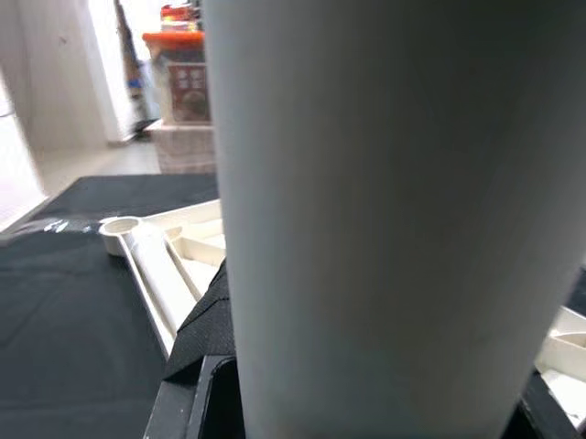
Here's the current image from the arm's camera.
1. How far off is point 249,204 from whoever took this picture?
5.1cm
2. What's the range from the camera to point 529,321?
5.1cm
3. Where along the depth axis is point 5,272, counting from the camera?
43.5cm
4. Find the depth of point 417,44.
3.8cm
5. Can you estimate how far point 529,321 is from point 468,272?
1.4cm
